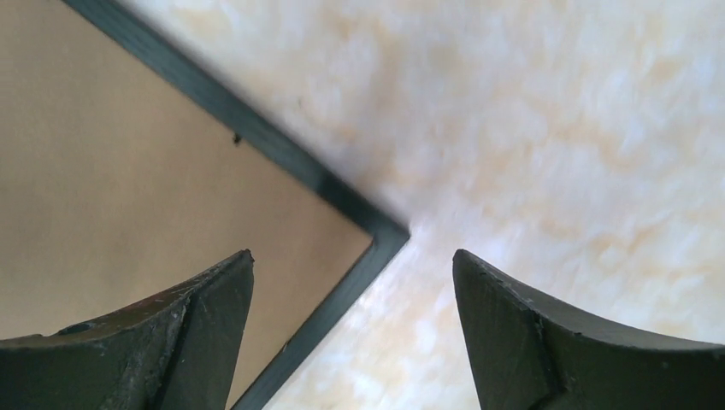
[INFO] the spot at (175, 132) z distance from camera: 207 mm.
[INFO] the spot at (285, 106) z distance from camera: 209 mm.
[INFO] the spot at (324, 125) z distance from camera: 212 mm.
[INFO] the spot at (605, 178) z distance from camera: 218 mm.
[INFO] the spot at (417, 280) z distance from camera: 236 mm.
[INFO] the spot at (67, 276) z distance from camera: 229 mm.
